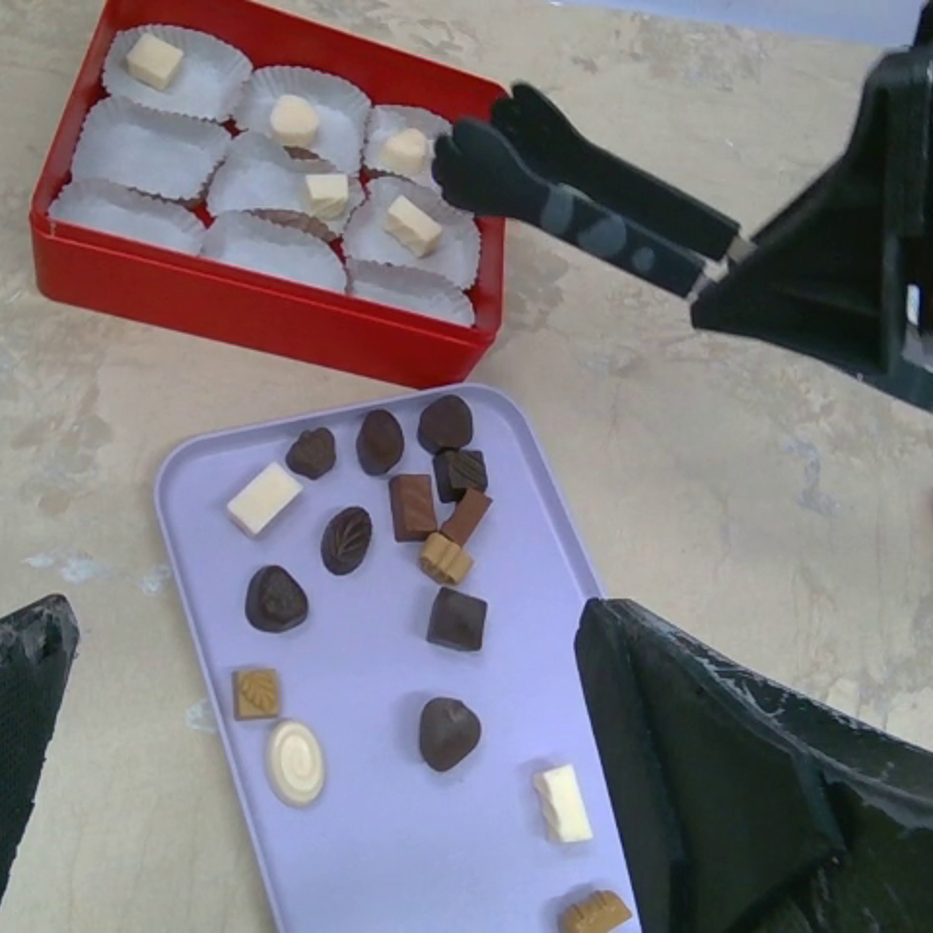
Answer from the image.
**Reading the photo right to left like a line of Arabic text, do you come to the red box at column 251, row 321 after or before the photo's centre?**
After.

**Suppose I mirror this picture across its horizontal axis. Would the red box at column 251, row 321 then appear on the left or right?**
Left.

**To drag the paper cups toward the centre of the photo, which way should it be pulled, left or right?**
Right.

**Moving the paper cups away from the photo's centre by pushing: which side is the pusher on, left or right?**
Right.

